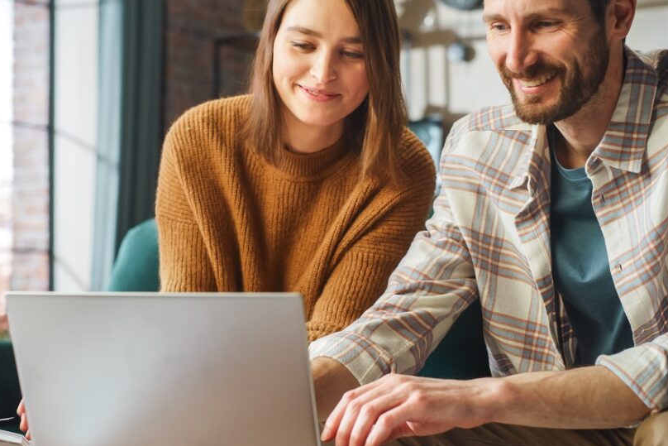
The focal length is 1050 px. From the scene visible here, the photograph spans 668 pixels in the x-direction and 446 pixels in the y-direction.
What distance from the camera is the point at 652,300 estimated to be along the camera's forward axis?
1.54 metres

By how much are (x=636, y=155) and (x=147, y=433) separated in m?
0.86

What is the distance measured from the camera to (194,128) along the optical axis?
205 centimetres

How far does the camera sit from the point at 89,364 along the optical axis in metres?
1.08

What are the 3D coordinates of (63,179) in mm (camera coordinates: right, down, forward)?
(-1240, -201, 4809)

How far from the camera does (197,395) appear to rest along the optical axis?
105 centimetres

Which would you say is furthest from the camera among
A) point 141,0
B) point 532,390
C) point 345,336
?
point 141,0

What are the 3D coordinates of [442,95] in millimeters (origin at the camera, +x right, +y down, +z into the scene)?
(524, -613, 5083)

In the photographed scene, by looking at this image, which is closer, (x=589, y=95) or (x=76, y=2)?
(x=589, y=95)

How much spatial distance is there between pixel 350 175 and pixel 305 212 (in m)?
0.11

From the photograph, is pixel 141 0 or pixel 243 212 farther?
pixel 141 0

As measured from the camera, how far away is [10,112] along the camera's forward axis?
476cm

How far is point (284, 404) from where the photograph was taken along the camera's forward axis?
1.03 metres

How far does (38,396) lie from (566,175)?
921 mm

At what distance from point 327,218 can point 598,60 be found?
63cm

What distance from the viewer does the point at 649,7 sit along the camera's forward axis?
183 inches

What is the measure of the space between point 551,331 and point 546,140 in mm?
309

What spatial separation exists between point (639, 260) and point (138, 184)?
3396 millimetres

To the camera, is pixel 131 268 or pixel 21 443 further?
pixel 131 268

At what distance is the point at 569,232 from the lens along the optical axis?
1.68 metres

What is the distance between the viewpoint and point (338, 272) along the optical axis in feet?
6.32

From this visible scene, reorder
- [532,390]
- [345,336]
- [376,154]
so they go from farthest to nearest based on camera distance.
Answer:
[376,154]
[345,336]
[532,390]

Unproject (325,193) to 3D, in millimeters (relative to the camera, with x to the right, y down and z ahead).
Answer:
(-17, -57, 2021)
